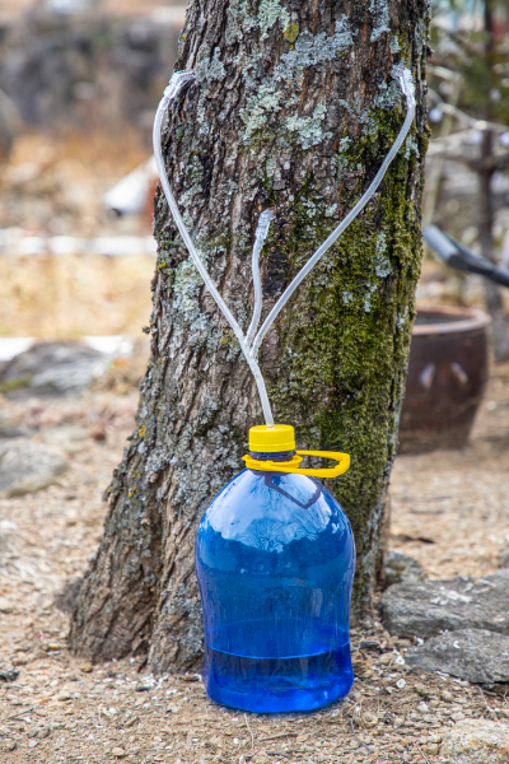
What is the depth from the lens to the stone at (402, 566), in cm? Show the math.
Edge pixels: (383, 572), (426, 572)
Physical span parallel to the image plane ≈ 4.7 cm
Span in the image = 426 - 383 = 43 px
Focal length ≈ 1960 px
Depth = focal length × physical span / span in the image = 1960 × 4.7 / 43 = 214.2 cm
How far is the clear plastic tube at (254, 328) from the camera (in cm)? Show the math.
Edge pixels: (410, 70), (258, 396)
Physical span parallel to the image plane ≈ 33.5 cm
Span in the image = √((410 - 258)² + (396 - 70)²) = 360 px
Depth = focal length × physical span / span in the image = 1960 × 33.5 / 360 = 182.4 cm
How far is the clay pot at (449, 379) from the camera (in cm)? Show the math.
Edge pixels: (454, 307), (434, 450)
Physical span parallel to the image plane ≈ 25.3 cm
Span in the image = √((454 - 434)² + (450 - 307)²) = 144 px
Depth = focal length × physical span / span in the image = 1960 × 25.3 / 144 = 344.4 cm
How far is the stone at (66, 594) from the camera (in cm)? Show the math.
Edge pixels: (75, 575), (64, 612)
Physical span parallel to the image plane ≈ 4.3 cm
Span in the image = √((75 - 64)² + (612 - 575)²) = 39 px
Depth = focal length × physical span / span in the image = 1960 × 4.3 / 39 = 216.1 cm
